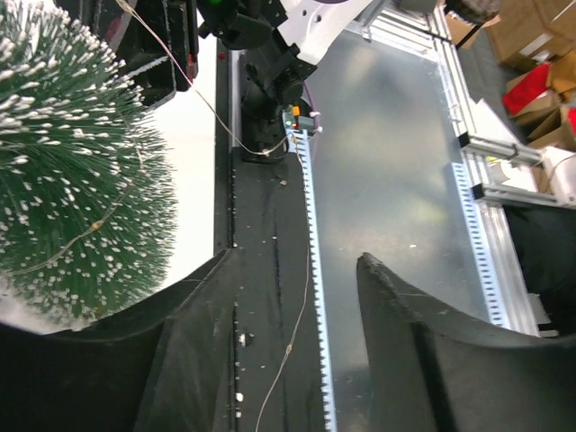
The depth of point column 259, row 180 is 520 mm.
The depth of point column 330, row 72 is 677 mm.
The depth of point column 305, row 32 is 404 mm.
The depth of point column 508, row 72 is 2827 mm.
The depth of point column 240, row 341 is 432 mm.
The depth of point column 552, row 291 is 774 mm.
